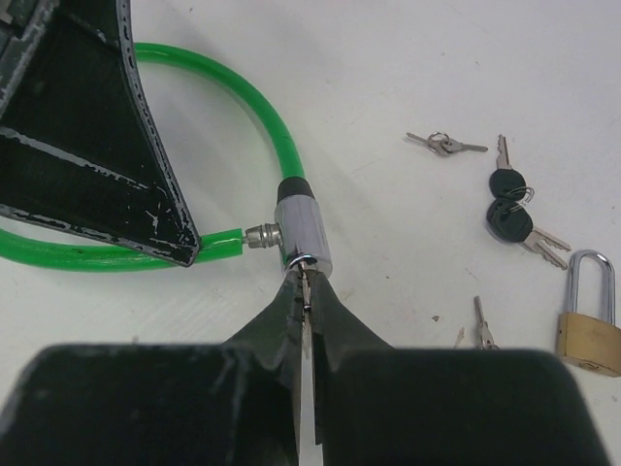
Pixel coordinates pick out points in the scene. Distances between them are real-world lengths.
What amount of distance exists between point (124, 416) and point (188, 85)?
0.29 meters

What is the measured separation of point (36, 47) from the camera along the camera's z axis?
0.10 m

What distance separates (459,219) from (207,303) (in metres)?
0.16

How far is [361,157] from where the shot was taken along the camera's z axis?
25.6cm

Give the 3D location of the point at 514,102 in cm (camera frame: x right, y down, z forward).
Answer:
(15.2, -10.0, 28.0)

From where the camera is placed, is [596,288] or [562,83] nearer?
[596,288]

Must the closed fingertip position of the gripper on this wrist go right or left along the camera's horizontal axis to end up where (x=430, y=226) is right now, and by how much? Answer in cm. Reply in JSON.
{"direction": "right", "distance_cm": 7.6}

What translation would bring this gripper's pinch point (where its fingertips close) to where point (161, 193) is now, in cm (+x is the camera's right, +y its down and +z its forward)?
(-5.6, -3.4, -0.6)

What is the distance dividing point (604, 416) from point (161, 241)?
23.7 centimetres

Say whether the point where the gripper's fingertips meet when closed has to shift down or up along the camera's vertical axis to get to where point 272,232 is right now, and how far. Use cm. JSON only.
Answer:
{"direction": "up", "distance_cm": 1.9}

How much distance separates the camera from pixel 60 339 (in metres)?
0.20

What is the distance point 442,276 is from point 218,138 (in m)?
0.17

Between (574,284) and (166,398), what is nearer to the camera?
(166,398)

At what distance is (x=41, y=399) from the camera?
0.03 m

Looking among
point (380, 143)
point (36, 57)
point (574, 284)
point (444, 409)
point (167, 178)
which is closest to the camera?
point (444, 409)

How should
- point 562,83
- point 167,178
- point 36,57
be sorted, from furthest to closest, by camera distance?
point 562,83 → point 167,178 → point 36,57

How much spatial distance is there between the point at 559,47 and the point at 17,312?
1.400ft

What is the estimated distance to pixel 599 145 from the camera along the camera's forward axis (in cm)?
26.7

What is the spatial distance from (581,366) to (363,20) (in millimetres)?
290

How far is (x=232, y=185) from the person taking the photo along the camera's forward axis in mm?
244

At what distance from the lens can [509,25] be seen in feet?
1.03

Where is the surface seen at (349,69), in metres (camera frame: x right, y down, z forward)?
(0.029, -0.127, 0.288)

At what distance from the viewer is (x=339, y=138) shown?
0.26m

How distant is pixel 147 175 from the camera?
0.454ft

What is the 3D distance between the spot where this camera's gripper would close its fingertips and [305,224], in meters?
0.03

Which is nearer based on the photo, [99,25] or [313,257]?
[99,25]

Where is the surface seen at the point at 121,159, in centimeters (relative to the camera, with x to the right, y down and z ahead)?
(-6.7, -2.7, 13.2)
